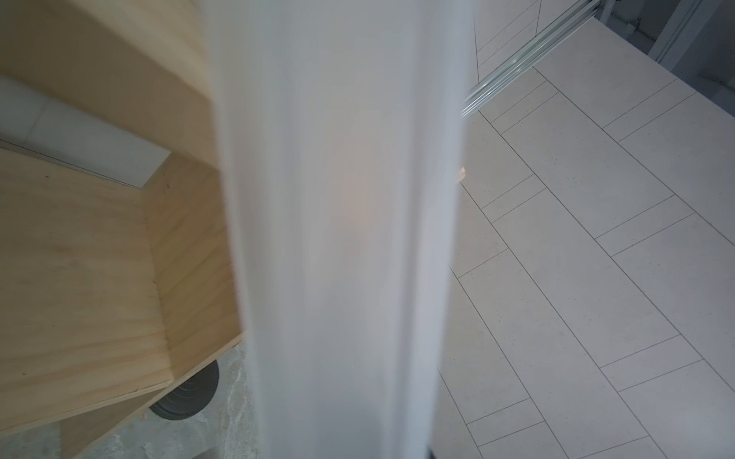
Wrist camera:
(1) I'm wondering how far point x=497, y=301 is from point x=506, y=13. Report lengths in centimeters. Format: JSON
Solution: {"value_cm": 51.0}
(2) how far is it point x=475, y=378 to point x=557, y=208
Report lengths in centimeters. Format: JSON
Solution: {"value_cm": 36.6}
(3) what depth is point x=209, y=197 at
Report lengths in centimeters. Format: JSON
Solution: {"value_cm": 21.3}
(4) Measure how far point x=209, y=197 and point x=200, y=386 are from each other. Report lengths in centimeters. Format: JSON
Solution: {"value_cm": 34.9}
(5) Along the viewing direction, how far away is point x=497, y=301 (centimeters)? Format: JSON
Solution: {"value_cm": 53.8}
